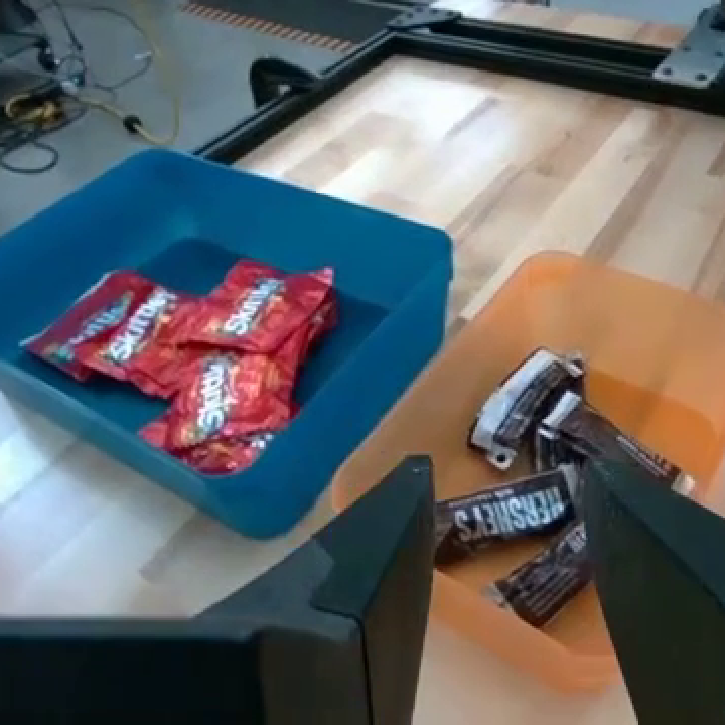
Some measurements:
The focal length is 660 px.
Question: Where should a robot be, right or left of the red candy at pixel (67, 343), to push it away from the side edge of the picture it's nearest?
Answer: Left.

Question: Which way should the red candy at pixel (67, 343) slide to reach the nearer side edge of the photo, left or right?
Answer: Left.

